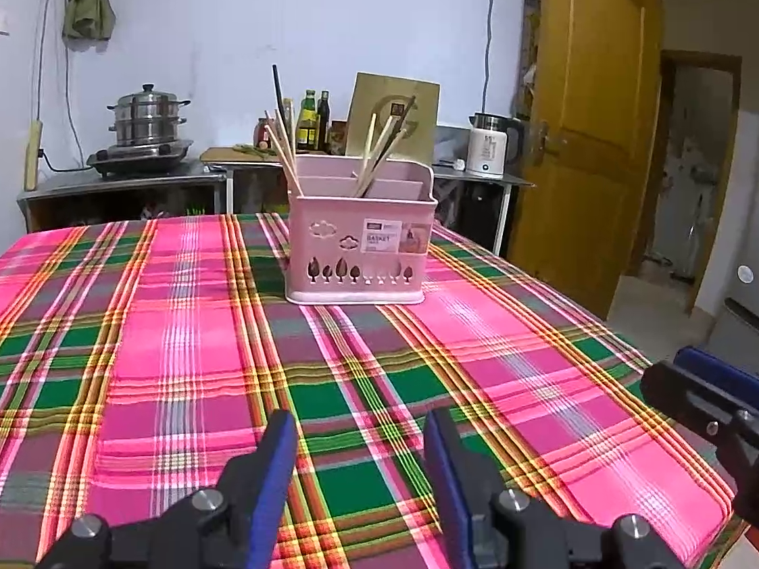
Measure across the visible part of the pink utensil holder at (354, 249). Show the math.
True size ~ 13.8 cm
Edge pixels: (289, 228), (429, 236)
Size in pixels = sqrt((429 - 289)**2 + (236 - 228)**2) = 140 px
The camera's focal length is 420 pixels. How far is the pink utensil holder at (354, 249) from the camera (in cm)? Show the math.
Depth = focal length * true size / size in pixels = 420 * 13.8 / 140 = 41.4 cm
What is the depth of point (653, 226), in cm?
290.1
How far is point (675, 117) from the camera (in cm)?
253.2
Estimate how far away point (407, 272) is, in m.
0.43
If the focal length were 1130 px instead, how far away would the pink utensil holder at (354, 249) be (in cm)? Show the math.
Depth = focal length * true size / size in pixels = 1130 * 13.8 / 140 = 111.4 cm
